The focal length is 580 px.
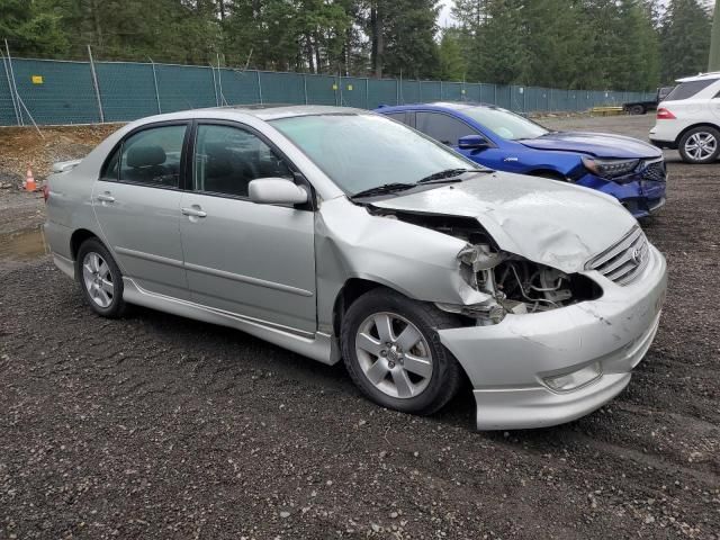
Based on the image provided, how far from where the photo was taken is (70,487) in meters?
2.64

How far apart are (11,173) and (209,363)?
41.3 feet

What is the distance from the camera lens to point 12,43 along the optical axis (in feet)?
78.2

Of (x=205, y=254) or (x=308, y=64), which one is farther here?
(x=308, y=64)

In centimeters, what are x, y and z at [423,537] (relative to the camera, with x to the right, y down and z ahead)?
(24, 103, 224)

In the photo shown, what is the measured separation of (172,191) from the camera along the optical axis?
13.1 ft

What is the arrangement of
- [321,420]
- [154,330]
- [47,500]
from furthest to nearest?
[154,330] > [321,420] > [47,500]

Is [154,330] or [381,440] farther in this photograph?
[154,330]

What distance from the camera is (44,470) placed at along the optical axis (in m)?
2.77

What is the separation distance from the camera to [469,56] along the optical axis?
180 feet

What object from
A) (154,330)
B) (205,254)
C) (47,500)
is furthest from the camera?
(154,330)

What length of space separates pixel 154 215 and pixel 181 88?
18816 millimetres

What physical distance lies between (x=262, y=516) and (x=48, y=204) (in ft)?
12.8

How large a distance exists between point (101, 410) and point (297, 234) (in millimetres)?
1500

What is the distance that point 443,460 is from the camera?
8.87 ft

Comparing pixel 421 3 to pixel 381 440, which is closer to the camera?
pixel 381 440

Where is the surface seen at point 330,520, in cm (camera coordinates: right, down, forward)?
(-12, 101, 236)

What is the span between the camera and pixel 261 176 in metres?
3.57

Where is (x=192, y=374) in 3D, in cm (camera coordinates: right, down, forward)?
(-107, 67, 373)

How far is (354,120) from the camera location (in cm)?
411

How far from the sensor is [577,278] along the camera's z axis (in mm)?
2891

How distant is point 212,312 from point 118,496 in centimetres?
154

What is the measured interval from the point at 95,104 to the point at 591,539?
19.9 m
